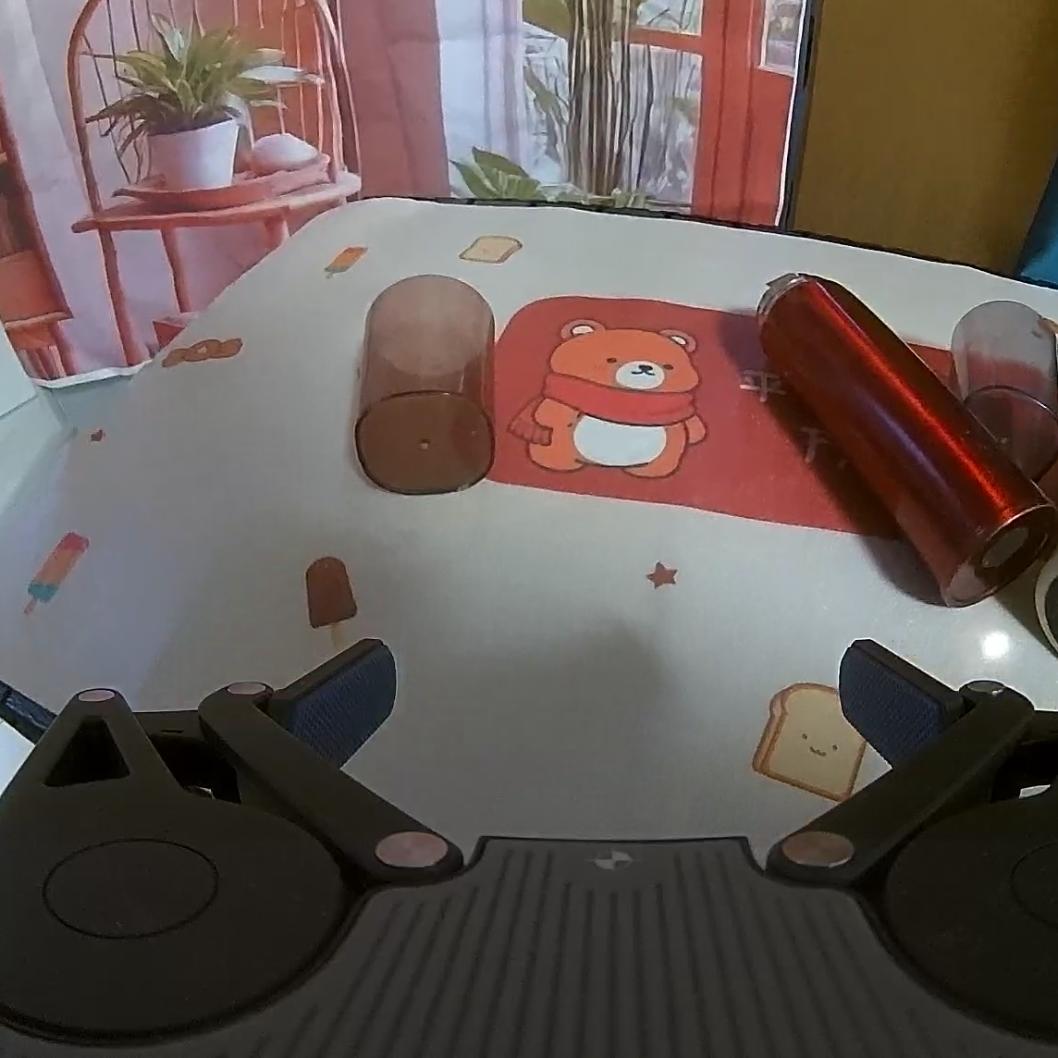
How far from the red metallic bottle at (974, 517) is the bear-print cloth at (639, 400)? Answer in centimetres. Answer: 19 centimetres.
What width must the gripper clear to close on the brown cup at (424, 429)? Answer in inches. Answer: 2 inches.
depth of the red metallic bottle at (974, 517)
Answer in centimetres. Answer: 25 centimetres.
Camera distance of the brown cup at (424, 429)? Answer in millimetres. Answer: 289 millimetres.
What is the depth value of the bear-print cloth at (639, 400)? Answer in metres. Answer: 0.37 metres.
